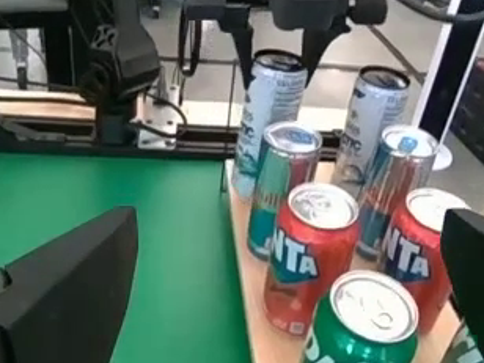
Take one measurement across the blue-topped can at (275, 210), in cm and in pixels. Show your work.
Physical size ≈ 13.8 cm
Endpoints: (263, 258), (297, 123)
Size in the image = √((297 − 263)² + (258 − 123)²) = 139 px
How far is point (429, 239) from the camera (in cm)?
38.5
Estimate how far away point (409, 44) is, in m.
3.813
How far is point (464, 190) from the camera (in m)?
2.257
